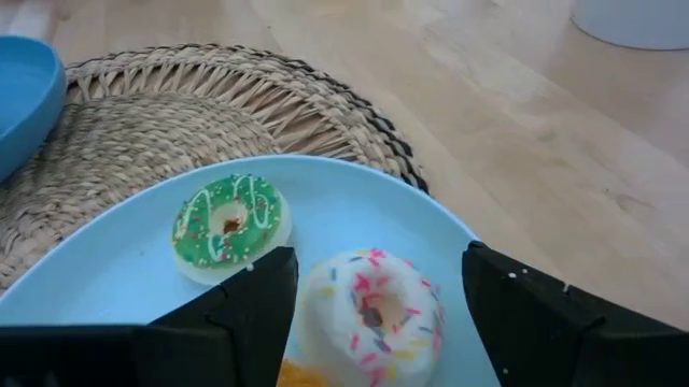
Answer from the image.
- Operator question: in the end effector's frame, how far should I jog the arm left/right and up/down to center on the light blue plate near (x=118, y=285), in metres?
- The alignment correction needed for the light blue plate near (x=118, y=285) in the end effector's frame is 0.103 metres to the left and 0.027 metres down.
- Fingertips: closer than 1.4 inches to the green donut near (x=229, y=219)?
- No.
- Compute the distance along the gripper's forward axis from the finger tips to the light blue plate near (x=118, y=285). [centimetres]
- Roughly 2.2 centimetres.
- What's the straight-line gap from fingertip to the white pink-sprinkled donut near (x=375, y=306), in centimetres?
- About 1.6 centimetres from the white pink-sprinkled donut near (x=375, y=306).
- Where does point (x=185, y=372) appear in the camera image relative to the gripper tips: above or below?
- In the camera image, point (x=185, y=372) is below the gripper tips.
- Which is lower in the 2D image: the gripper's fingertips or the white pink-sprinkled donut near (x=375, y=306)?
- The white pink-sprinkled donut near (x=375, y=306) is lower in the 2D image.
